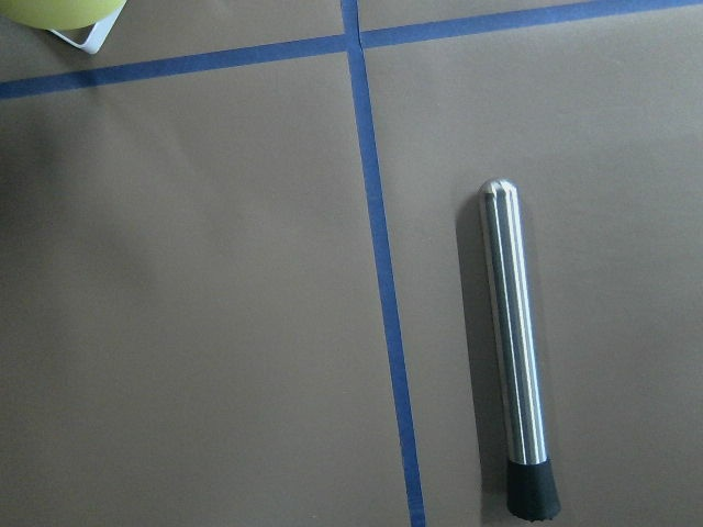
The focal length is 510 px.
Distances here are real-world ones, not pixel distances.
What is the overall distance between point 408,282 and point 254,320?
0.10 meters

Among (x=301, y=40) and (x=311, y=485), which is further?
(x=311, y=485)

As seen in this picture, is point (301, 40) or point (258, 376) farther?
point (258, 376)

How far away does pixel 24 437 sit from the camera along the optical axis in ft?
1.06

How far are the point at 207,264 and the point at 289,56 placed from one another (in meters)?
0.13

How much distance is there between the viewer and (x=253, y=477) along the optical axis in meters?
0.33

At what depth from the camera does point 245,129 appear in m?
0.31

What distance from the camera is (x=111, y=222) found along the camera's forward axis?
31.1cm

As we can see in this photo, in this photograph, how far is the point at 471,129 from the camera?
311mm

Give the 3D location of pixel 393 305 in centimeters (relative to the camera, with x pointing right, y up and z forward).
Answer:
(2.6, -2.5, 32.1)

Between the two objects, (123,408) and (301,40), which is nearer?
(301,40)

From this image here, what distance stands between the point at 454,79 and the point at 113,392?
28.6cm

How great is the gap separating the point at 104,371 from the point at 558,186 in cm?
30.5

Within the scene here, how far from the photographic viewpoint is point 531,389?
0.31 metres

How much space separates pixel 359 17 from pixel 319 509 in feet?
1.02

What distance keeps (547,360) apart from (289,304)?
0.553ft

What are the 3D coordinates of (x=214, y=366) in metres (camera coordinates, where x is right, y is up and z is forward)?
(-0.086, -0.063, 0.322)

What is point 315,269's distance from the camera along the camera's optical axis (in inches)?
12.50

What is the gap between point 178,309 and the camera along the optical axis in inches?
12.50

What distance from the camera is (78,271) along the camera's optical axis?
0.31 m

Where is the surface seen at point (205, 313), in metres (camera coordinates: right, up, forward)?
(-0.091, -0.029, 0.318)
